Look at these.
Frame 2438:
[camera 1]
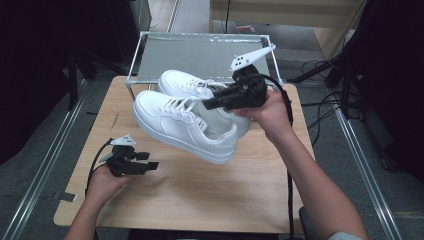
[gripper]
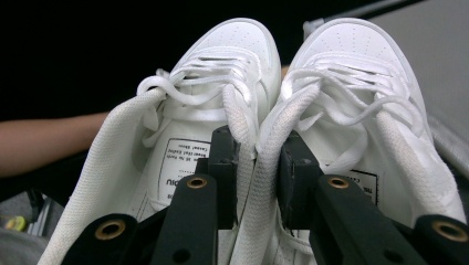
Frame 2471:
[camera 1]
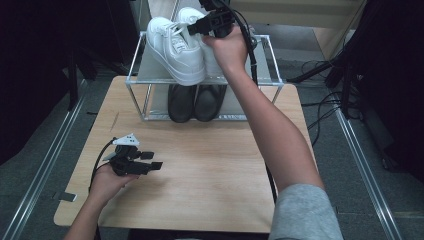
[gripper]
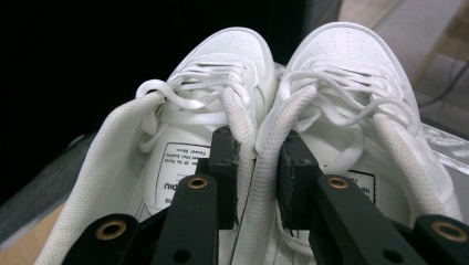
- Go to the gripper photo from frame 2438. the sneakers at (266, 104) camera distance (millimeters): 133
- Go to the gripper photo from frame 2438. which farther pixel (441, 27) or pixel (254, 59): pixel (441, 27)
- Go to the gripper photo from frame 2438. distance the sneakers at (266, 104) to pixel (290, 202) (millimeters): 66
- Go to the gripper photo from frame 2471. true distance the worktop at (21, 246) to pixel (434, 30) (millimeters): 2303
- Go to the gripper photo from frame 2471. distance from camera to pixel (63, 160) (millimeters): 1355
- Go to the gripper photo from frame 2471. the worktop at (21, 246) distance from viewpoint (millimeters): 447
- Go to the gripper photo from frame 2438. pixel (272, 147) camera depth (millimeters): 92
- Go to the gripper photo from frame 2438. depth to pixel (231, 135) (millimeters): 98
